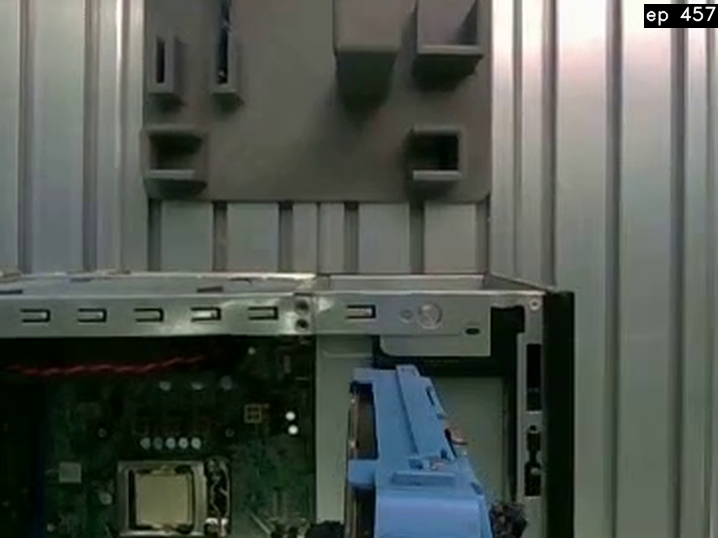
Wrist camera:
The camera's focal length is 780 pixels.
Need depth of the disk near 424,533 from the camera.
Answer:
about 121 millimeters
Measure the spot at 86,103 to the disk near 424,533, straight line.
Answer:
about 414 millimeters
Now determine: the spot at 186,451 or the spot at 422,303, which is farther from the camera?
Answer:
the spot at 186,451
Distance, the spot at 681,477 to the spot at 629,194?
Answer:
about 176 millimeters
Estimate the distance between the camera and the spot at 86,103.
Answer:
about 469 millimeters
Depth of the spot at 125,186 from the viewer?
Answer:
about 470 millimeters
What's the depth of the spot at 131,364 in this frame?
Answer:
about 313 millimeters
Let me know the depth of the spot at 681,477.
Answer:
about 479 millimeters
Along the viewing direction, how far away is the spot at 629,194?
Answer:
about 471 millimeters
